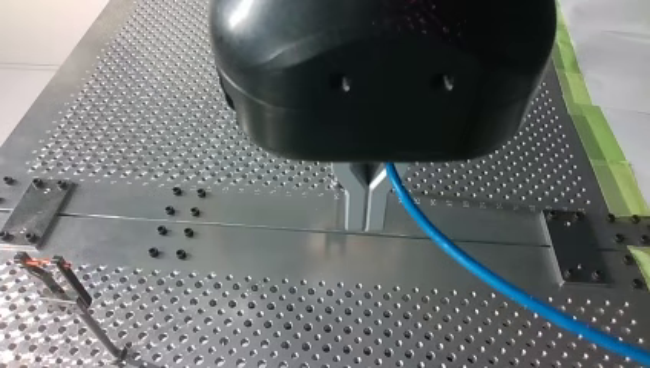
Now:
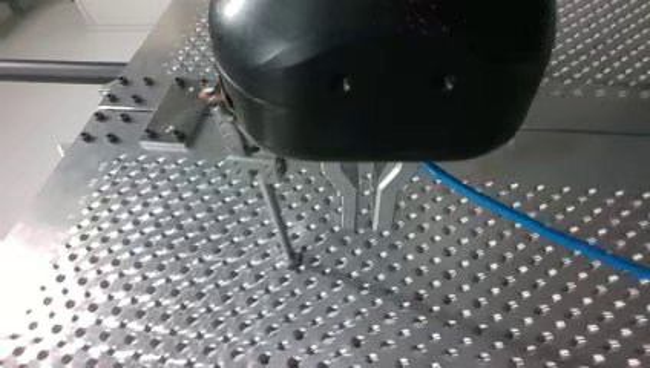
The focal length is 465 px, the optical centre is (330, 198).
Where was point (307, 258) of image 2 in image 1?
[130, 353]
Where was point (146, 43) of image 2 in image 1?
[12, 139]
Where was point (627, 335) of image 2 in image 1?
out of view
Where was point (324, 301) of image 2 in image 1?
out of view
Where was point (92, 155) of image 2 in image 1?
out of view
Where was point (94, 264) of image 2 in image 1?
out of view
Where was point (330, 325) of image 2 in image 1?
out of view
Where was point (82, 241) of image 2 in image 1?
out of view
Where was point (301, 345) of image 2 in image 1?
out of view
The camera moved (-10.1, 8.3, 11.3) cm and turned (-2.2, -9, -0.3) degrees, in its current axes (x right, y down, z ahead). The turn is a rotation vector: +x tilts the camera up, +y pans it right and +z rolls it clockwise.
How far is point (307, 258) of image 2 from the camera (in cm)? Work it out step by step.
In image 1: (130, 353)
Lens distortion: small
Corrected for the turn = (130, 353) rotated by (2.2, 9, 0.3) degrees = (213, 325)
Parallax in x = 213 - 307 = -94 px
Pixels from centre = 213 - 330 = -117 px
Depth = (focal length × move right - pixels from centre × move ahead) / parallax = (465 × (-10.1) - (-117) × 11.3) / (-94) = (-4696.5 - (-1322.1)) / (-94) = -3374.4 / (-94) = 35.9 cm
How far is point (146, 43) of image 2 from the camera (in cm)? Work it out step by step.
In image 1: (12, 139)
Lens distortion: small
Corrected for the turn = (12, 139) rotated by (2.2, 9, 0.3) degrees = (109, 125)
Parallax in y = 125 - 43 = 82 px
Pixels from centre = 125 - 198 = -73 px
Depth = (focal length × move down - pixels from centre × move ahead) / parallax = (465 × 8.3 - (-73) × 11.3) / 82 = (3859.5 - (-824.9)) / 82 = 4684.4 / 82 = 57.1 cm
